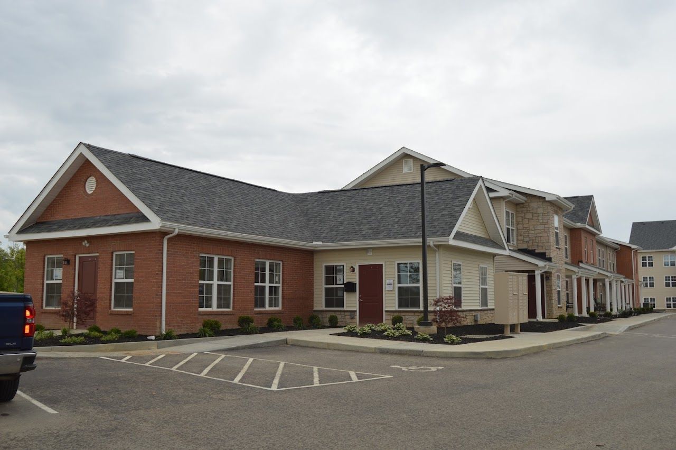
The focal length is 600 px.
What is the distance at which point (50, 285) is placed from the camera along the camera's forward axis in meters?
20.7

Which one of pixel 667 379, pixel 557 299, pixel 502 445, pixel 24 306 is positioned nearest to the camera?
pixel 502 445

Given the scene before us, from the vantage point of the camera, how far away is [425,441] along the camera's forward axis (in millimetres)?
6887

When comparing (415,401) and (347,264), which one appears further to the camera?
(347,264)

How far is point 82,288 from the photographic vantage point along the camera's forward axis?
19.7 meters

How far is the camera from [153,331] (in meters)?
17.2

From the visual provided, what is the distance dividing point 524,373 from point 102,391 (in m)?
8.16

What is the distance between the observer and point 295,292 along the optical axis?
23141mm

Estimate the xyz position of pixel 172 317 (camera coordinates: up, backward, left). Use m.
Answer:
(-2.71, -17.61, 4.86)

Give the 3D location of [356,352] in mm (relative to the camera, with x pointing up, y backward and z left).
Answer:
(-3397, -16000, -486)

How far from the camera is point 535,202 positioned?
32.8 metres

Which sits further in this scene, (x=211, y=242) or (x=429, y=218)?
(x=429, y=218)

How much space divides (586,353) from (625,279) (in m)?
37.7

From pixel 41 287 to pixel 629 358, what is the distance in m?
18.5

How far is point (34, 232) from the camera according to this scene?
20672 millimetres

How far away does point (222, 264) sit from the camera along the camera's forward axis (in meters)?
19.8

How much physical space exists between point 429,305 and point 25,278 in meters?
14.4

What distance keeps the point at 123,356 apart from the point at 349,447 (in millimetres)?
9282

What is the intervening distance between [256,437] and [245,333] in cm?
1256

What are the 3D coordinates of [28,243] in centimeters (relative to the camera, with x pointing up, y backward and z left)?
(-66, -2153, 1112)

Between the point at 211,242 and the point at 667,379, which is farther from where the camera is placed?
the point at 211,242

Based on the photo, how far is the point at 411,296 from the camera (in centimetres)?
2228

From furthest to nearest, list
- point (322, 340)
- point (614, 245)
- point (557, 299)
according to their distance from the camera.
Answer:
1. point (614, 245)
2. point (557, 299)
3. point (322, 340)
